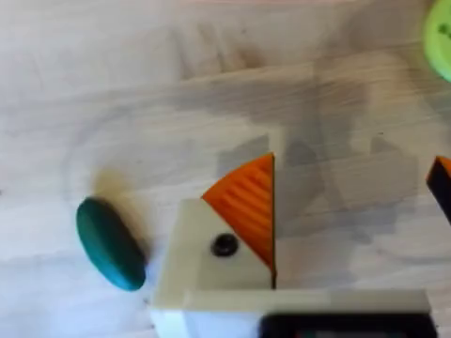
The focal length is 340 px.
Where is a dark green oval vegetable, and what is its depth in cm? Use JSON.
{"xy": [109, 241], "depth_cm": 29.1}
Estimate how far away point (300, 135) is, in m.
0.314
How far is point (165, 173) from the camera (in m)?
0.309
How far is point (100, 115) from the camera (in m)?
0.304
